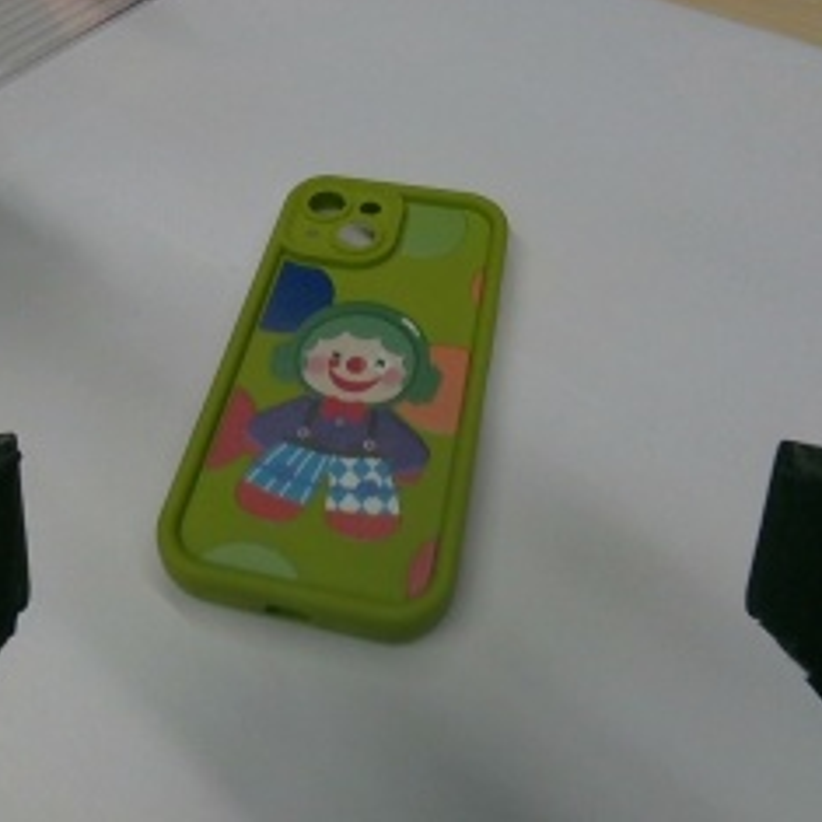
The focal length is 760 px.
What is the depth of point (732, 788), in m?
0.161
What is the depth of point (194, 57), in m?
0.338
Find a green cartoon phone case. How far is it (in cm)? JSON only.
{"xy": [313, 515], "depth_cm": 19.4}
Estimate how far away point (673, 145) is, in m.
0.282
